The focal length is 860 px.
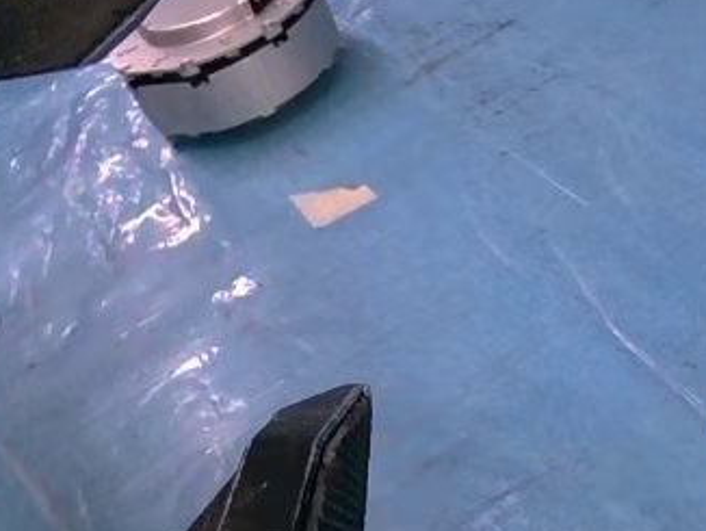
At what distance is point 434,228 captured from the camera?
0.883 ft

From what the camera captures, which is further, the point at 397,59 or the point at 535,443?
the point at 397,59

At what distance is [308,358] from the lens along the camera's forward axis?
24.3cm

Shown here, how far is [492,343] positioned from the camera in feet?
0.731

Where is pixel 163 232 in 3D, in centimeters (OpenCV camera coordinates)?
(-6.9, -1.1, 32.6)

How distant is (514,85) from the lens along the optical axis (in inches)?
12.47

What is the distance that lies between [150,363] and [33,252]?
107mm

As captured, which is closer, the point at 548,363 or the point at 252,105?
the point at 548,363

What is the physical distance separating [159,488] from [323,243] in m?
0.097

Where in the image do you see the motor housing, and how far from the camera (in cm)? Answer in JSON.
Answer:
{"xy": [224, 42], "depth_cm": 34.4}

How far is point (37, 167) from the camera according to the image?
1.340 ft

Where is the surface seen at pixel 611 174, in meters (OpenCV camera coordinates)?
(0.079, -0.028, 0.259)

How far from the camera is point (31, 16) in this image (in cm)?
17.5

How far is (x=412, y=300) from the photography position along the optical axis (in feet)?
0.811

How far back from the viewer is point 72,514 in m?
0.229

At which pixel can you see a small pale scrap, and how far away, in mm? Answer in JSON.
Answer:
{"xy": [334, 206], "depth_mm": 298}

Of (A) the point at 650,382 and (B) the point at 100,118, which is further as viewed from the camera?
(B) the point at 100,118

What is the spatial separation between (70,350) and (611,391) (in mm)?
178

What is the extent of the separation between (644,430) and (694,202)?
82mm
